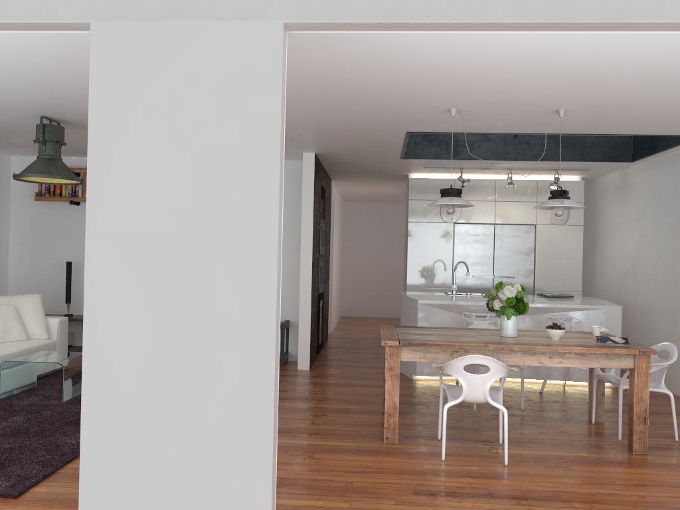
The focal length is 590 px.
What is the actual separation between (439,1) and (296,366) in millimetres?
5219

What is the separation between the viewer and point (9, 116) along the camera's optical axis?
5289 millimetres

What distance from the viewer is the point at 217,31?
7.76 feet

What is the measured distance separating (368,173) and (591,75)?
4830 millimetres

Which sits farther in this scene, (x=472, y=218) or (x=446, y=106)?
(x=472, y=218)

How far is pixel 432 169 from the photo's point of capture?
7.86m

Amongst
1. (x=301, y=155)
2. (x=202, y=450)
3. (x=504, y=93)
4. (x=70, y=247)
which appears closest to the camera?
(x=202, y=450)

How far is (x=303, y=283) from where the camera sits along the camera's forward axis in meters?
6.81

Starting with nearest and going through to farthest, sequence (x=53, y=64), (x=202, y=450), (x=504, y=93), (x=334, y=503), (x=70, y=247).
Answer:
(x=202, y=450) < (x=334, y=503) < (x=53, y=64) < (x=504, y=93) < (x=70, y=247)

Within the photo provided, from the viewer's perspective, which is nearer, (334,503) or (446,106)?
(334,503)

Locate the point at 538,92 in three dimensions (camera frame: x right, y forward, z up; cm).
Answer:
(139, 412, 114)

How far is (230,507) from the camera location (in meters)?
2.36

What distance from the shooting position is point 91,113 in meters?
2.40

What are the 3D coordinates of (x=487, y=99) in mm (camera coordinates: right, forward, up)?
(1086, 4327, 1144)

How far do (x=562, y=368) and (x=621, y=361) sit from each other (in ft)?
7.30

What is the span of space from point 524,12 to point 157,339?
1.99 metres

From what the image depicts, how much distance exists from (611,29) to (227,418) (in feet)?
7.14

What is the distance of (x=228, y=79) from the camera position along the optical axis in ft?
7.75

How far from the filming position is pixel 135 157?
7.82 ft

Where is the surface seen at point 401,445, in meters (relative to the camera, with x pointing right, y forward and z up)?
(0.43, 4.17, -1.35)

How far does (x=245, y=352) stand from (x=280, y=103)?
39.6 inches

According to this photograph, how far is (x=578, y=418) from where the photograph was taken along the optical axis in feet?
16.4

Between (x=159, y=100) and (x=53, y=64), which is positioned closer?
(x=159, y=100)
